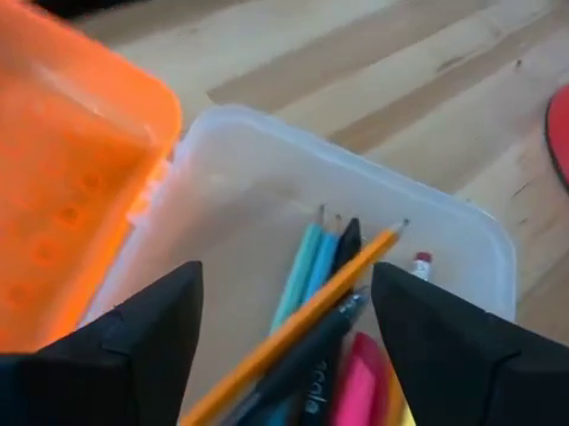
the depth at the teal pencil at [300, 266] in inches? Answer: 6 inches.
Of the orange pencil at [333, 290] and point [505, 252], which one is farther from the camera? Answer: Point [505, 252].
which of point [285, 104] and the pink marker at [358, 385] does the camera see from farther away Answer: Point [285, 104].
